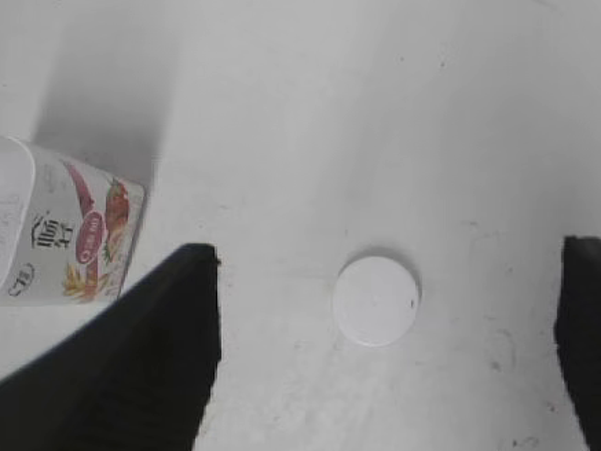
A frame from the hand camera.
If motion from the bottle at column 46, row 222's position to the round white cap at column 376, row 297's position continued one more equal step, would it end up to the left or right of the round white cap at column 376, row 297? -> Right.
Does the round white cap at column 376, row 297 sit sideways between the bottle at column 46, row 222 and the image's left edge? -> No.
